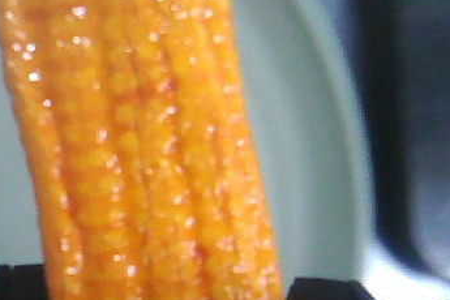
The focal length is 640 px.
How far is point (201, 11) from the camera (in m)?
0.095
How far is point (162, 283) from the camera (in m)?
0.090
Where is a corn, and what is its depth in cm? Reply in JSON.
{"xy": [110, 1], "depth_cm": 9.2}
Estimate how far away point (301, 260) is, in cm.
17.2
